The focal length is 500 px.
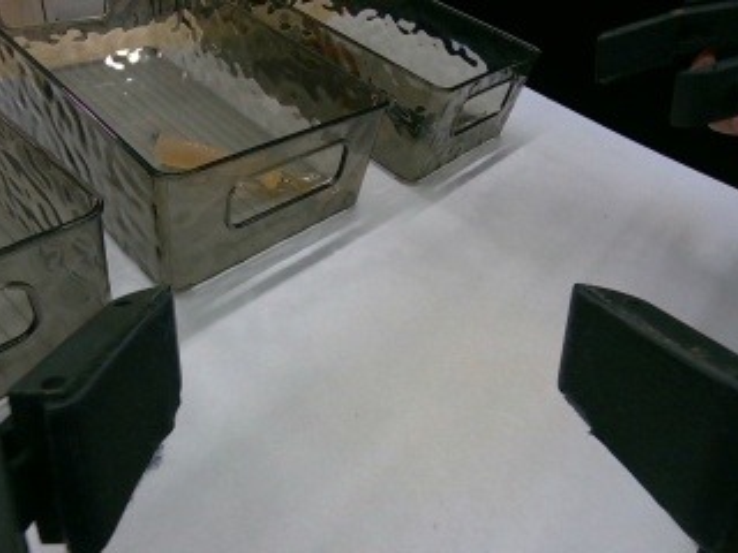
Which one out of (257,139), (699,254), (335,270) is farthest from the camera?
(699,254)

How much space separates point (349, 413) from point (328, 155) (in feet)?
0.489

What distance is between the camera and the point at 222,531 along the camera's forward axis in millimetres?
184

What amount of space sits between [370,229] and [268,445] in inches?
6.41

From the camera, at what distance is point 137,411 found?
76 mm

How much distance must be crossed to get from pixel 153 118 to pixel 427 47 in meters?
0.264

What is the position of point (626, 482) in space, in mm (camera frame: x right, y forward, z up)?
(121, 244, -97)

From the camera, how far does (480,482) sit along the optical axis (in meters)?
0.225

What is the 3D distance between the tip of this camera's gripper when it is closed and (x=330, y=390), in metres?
0.134

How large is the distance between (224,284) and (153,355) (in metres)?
0.188

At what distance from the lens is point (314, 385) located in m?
0.237

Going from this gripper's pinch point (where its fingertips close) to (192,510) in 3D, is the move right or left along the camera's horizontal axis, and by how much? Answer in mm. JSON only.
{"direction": "left", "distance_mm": 68}

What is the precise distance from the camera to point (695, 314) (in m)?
0.350

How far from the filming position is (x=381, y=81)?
0.343 meters

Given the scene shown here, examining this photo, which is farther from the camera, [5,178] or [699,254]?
[699,254]

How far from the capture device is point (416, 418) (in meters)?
0.239

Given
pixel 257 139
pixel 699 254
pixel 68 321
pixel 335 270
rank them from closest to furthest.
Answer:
pixel 68 321
pixel 335 270
pixel 257 139
pixel 699 254

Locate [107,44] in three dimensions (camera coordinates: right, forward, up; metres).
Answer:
(-0.216, 0.395, 0.191)

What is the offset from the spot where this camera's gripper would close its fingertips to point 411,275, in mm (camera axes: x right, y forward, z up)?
(24, 193, 8)

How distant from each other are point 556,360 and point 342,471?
14.3 cm

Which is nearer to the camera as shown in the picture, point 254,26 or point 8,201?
point 8,201

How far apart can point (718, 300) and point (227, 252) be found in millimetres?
339

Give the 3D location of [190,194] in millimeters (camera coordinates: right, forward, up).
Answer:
(-78, 213, 36)

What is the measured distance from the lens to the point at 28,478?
0.196 ft

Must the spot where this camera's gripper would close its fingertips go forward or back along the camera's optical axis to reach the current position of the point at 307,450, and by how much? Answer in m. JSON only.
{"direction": "forward", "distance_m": 0.100}

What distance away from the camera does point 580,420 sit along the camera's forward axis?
0.858 ft

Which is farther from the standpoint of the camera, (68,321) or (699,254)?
(699,254)
